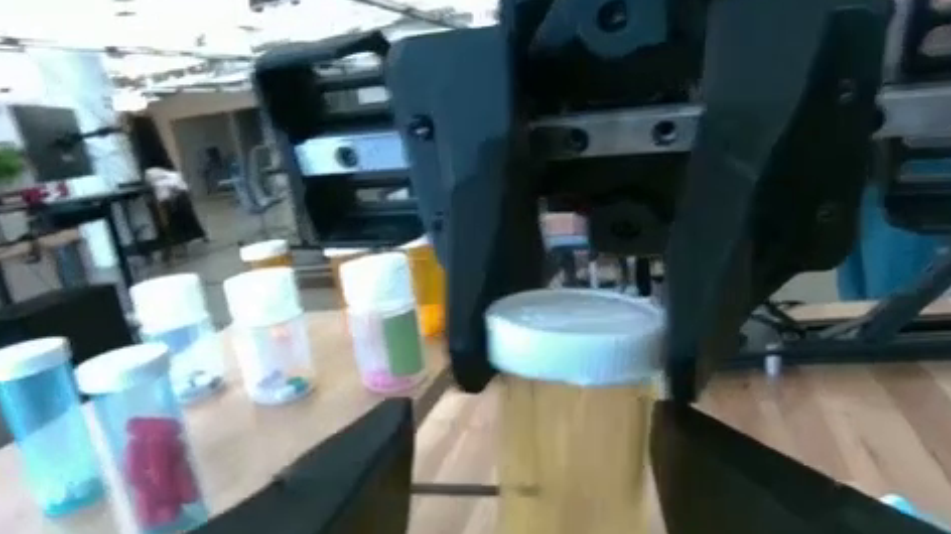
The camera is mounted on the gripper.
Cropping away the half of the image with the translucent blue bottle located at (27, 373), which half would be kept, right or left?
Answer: right
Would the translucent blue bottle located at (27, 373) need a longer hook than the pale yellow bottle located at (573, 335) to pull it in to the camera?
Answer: yes
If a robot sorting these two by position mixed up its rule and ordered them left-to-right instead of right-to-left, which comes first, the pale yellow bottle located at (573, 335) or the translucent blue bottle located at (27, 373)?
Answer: the translucent blue bottle
